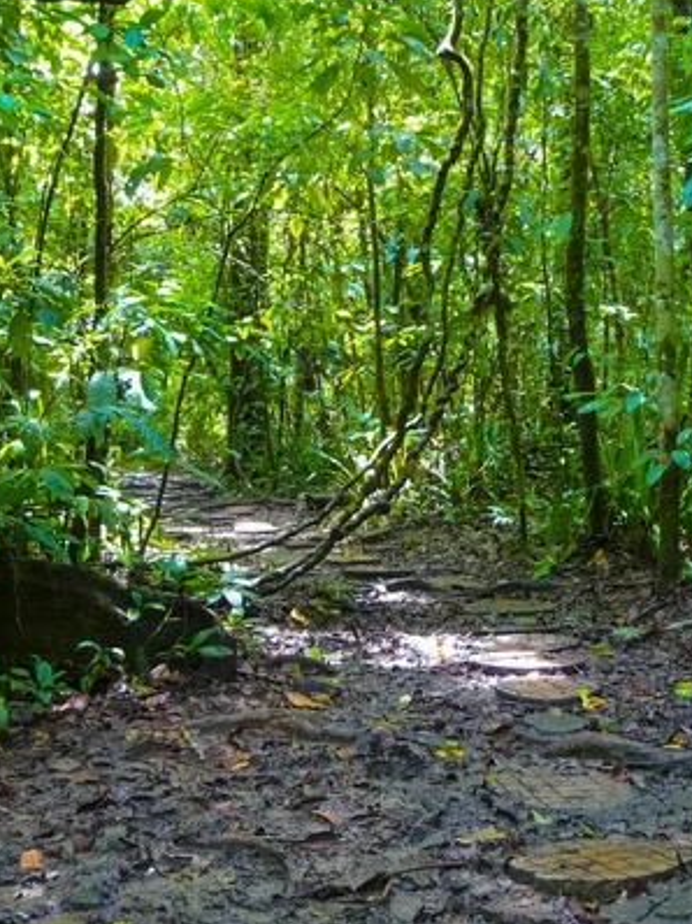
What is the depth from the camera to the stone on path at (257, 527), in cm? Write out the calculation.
Opposite edges: (233, 527), (276, 528)
Physical size across the view ≈ 33.3 cm
Size in the image = √((276 - 233)² + (528 - 527)²) = 43 px
Focal length ≈ 1140 px
Depth = focal length × physical size / size in the image = 1140 × 33.3 / 43 = 882.8 cm
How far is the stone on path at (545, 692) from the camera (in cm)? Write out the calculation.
Opposite edges: (495, 689), (586, 689)
Physical size across the view ≈ 34.9 cm
Size in the image = 586 - 495 = 91 px
Depth = focal length × physical size / size in the image = 1140 × 34.9 / 91 = 437.2 cm
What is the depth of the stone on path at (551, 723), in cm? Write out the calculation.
Opposite edges: (522, 723), (588, 723)
Physical size across the view ≈ 23.2 cm
Size in the image = 588 - 522 = 66 px
Depth = focal length × physical size / size in the image = 1140 × 23.2 / 66 = 400.7 cm
